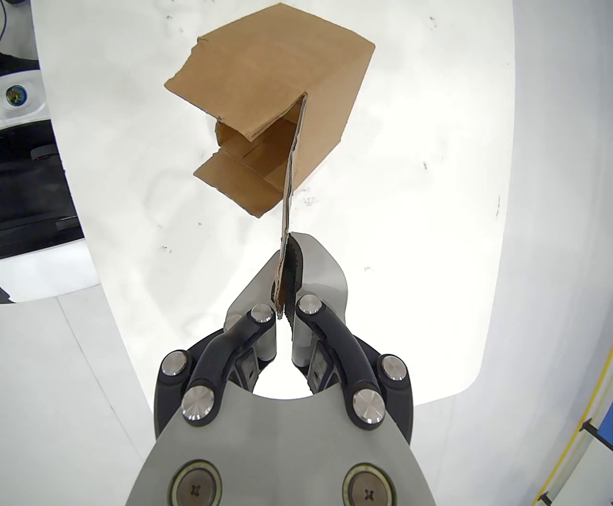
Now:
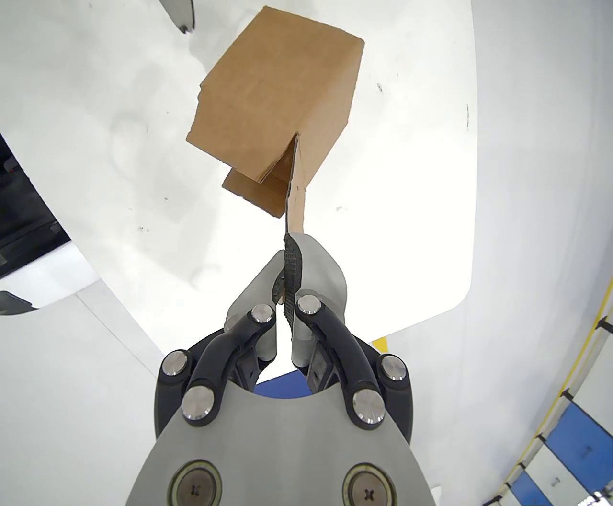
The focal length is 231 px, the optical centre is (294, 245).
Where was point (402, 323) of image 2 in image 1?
hidden
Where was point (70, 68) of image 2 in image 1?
[145, 84]
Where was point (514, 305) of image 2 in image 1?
[505, 394]
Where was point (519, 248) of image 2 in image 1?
[515, 335]
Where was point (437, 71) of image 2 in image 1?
[477, 161]
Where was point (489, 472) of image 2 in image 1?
out of view
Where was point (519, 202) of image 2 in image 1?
[519, 288]
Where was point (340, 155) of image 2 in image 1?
[377, 217]
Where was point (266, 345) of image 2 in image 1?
on the gripper
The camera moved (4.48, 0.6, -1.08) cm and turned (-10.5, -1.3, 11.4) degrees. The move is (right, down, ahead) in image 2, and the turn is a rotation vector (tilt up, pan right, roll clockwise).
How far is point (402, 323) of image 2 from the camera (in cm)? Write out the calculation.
Same point in image 1: hidden, so can't triangulate
Depth by eye: about 46.2 cm
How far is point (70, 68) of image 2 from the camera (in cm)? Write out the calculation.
Same point in image 1: (145, 84)
Lens distortion: too large to triangulate
Depth by eye: about 22.6 cm
